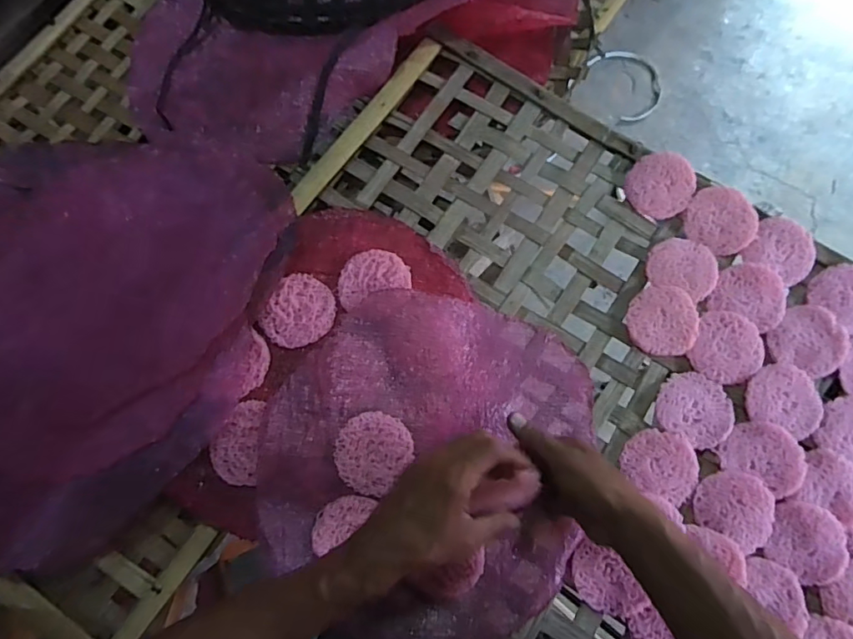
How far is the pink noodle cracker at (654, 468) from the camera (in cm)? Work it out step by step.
Opposite edges: (623, 445), (698, 480)
Physical size ≈ 8.4 cm
Apparent size = √((698 − 623)² + (480 − 445)²) = 83 px
Focal length ≈ 510 px
Depth = focal length × physical size ÷ apparent size = 510 × 8.4 ÷ 83 = 51.6 cm
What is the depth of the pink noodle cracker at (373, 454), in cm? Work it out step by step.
Opposite edges: (373, 411), (373, 498)
Physical size ≈ 8.5 cm
Apparent size = 498 − 411 = 87 px
Depth = focal length × physical size ÷ apparent size = 510 × 8.5 ÷ 87 = 49.8 cm
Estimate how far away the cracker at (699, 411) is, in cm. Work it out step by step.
Opposite edges: (660, 388), (730, 431)
Physical size ≈ 8.7 cm
Apparent size = √((730 − 660)² + (431 − 388)²) = 82 px
Depth = focal length × physical size ÷ apparent size = 510 × 8.7 ÷ 82 = 54.1 cm
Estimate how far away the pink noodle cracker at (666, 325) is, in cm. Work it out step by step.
Opposite edges: (623, 320), (699, 320)
Physical size ≈ 8.4 cm
Apparent size = 699 − 623 = 76 px
Depth = focal length × physical size ÷ apparent size = 510 × 8.4 ÷ 76 = 56.4 cm
